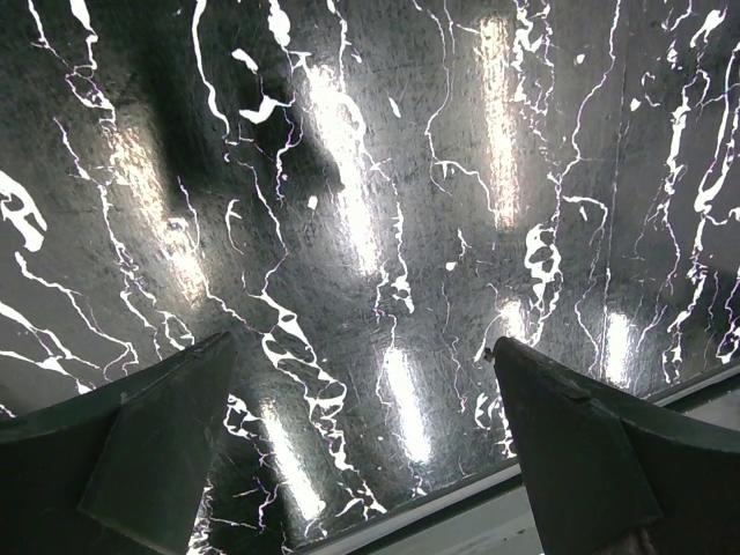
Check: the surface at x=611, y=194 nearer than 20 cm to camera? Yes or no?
No.
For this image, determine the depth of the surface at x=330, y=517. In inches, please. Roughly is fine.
I'd estimate 13 in.
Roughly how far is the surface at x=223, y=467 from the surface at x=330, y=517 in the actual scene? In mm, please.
I'd say 100 mm.
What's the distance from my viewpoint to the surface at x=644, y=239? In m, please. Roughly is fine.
The depth is 0.30 m.
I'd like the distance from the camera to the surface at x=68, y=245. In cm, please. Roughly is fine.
Somewhere near 20 cm.
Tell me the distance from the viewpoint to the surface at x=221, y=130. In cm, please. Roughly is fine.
The surface at x=221, y=130 sits about 19 cm away.
